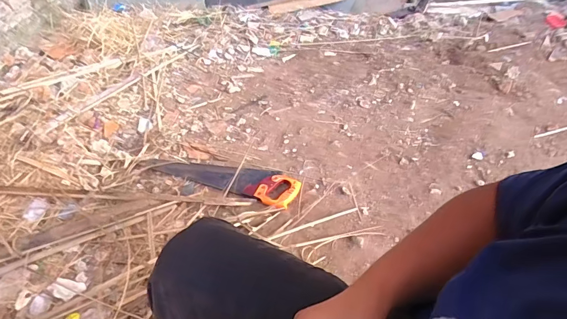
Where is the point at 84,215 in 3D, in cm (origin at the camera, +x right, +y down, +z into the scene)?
(-55.8, 15.5, 102.5)

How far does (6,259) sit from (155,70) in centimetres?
95.7

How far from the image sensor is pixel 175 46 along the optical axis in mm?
1741

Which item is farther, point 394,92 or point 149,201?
point 394,92

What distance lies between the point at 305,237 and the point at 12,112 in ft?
3.759

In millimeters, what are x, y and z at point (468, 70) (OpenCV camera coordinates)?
(839, -403, 1655)

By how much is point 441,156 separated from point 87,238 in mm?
1099

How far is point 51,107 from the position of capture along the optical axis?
1332mm

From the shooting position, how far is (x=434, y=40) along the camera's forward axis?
1.847 metres

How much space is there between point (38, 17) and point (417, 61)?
186.4cm

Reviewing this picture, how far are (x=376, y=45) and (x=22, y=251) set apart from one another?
164.9cm

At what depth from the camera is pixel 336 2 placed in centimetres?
210.4

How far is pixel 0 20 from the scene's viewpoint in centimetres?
160.8

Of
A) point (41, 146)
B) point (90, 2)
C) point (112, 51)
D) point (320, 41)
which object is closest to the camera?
point (41, 146)

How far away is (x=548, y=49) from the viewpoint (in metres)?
1.772

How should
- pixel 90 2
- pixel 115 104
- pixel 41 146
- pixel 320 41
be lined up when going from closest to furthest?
1. pixel 41 146
2. pixel 115 104
3. pixel 320 41
4. pixel 90 2

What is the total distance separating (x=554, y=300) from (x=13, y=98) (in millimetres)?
1681

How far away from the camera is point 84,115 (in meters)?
1.328

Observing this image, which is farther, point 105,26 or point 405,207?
point 105,26

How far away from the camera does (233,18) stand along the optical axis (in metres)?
1.919

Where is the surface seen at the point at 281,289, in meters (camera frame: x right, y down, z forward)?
(-0.002, 0.170, 0.480)

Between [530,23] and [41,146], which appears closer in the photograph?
[41,146]

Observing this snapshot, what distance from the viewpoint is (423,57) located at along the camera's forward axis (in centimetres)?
172.9
